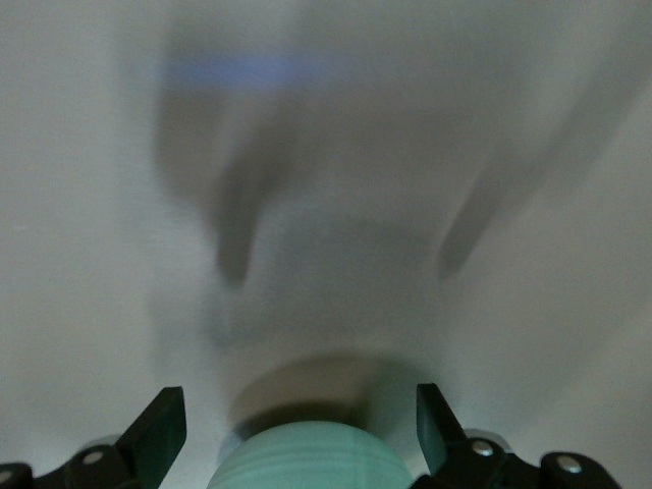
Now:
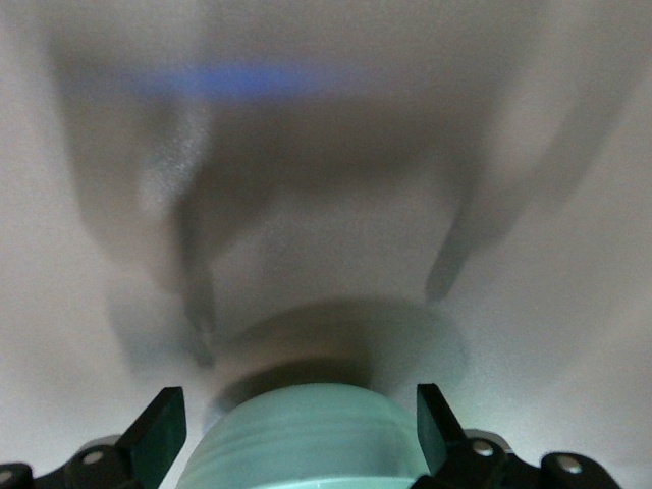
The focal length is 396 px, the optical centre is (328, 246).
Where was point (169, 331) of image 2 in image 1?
[216, 367]
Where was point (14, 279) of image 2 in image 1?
[115, 317]
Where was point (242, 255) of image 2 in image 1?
[287, 316]
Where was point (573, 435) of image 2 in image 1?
out of view
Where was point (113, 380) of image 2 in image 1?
hidden
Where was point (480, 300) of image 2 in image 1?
[461, 368]
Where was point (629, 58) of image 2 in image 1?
[569, 217]
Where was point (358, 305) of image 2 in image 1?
[365, 362]
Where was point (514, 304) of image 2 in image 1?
[488, 374]
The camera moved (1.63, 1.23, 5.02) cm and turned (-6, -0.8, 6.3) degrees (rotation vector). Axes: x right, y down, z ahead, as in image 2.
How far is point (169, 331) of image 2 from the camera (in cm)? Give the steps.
Same point in image 1: (216, 367)
Lens distortion: small
Without the rotation = (216, 367) rotated by (6, 0.8, -6.3) degrees = (236, 333)
Shift in x = 236 - 169 = 67 px
Pixels from centre = 236 - 328 = -92 px
Depth = (focal length × move right - pixels from centre × move ahead) / shift = (396 × 1.63 - (-92) × 5.02) / 67 = (645.48 - (-461.84)) / 67 = 1107.32 / 67 = 16.5 cm
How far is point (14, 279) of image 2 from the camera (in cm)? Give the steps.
Same point in image 1: (115, 317)
Lens distortion: small
Without the rotation = (115, 317) rotated by (6, 0.8, -6.3) degrees = (132, 297)
Shift in x = 132 - 14 = 118 px
Pixels from centre = 132 - 328 = -196 px
Depth = (focal length × move right - pixels from centre × move ahead) / shift = (396 × 1.63 - (-196) × 5.02) / 118 = (645.48 - (-983.92)) / 118 = 1629.4 / 118 = 13.8 cm
